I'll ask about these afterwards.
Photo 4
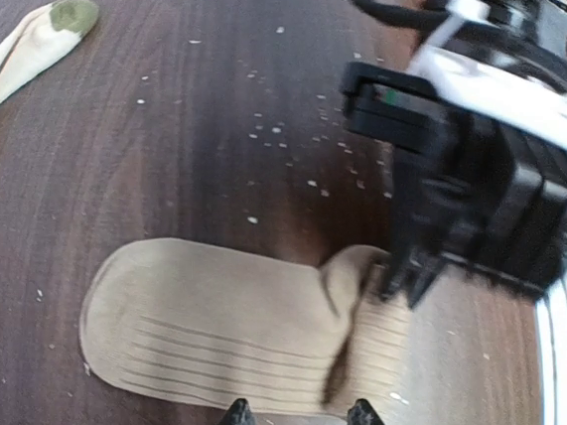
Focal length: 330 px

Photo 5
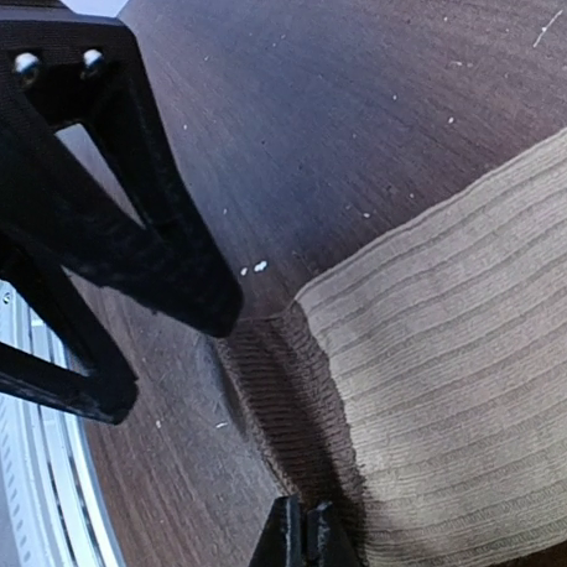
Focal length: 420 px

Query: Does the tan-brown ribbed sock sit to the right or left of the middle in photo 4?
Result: left
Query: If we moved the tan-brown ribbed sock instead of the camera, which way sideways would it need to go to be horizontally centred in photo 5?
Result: left
